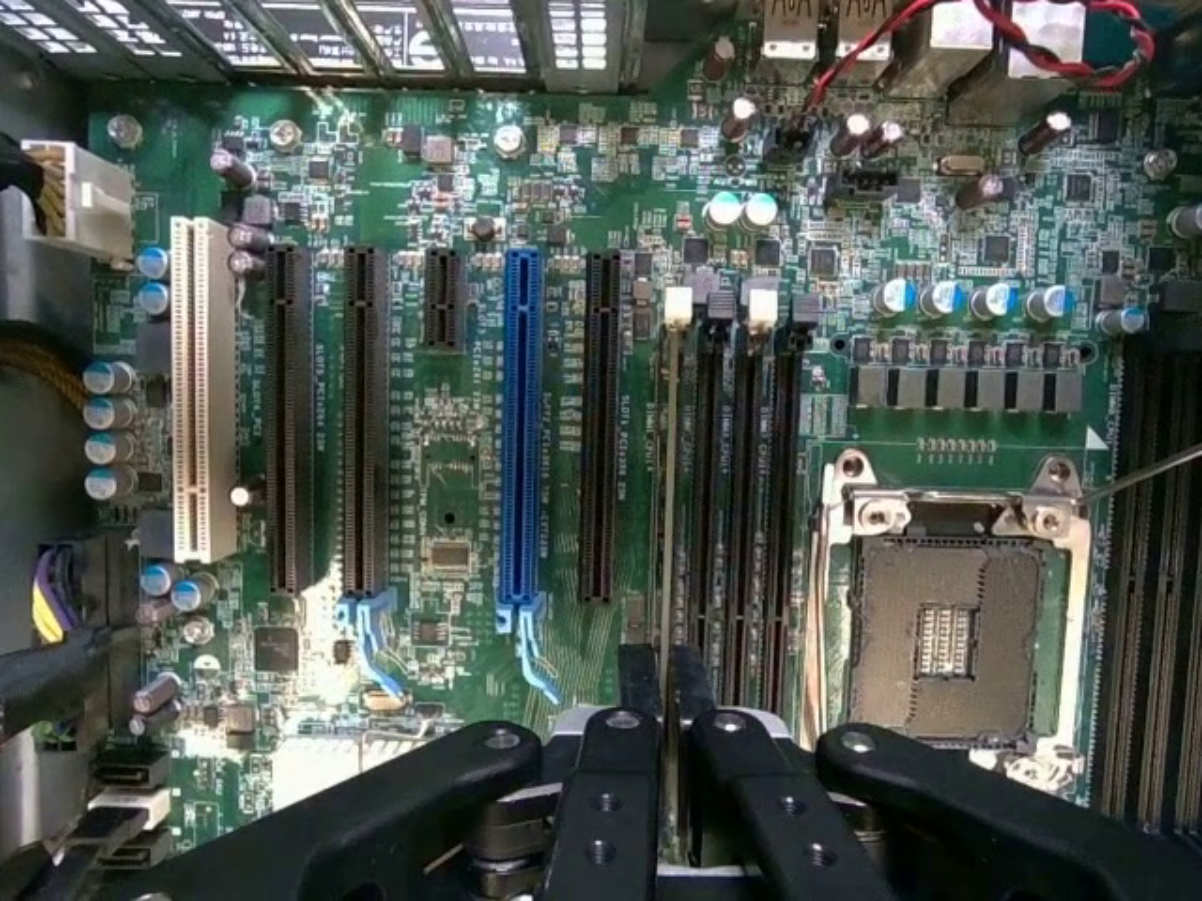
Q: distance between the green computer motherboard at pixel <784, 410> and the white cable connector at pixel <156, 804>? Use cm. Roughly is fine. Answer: The distance is about 20 centimetres.
